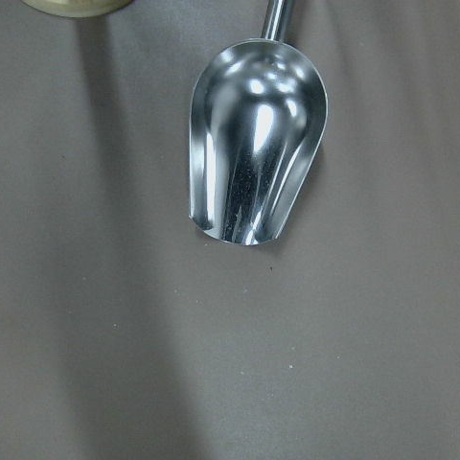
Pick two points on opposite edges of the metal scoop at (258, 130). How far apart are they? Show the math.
True size ≈ 14.9 cm
Opposite edges: (258, 38), (258, 243)
Apparent size = 243 − 38 = 205 px
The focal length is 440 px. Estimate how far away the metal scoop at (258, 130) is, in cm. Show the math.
Distance = focal length × true size ÷ apparent size = 440 × 14.9 ÷ 205 = 32.0 cm
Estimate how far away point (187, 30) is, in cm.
35.1
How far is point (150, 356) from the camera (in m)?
0.349
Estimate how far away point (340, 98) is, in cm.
35.3
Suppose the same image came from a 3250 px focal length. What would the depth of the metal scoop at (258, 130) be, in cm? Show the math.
Distance = focal length × true size ÷ apparent size = 3250 × 14.9 ÷ 205 = 236.2 cm
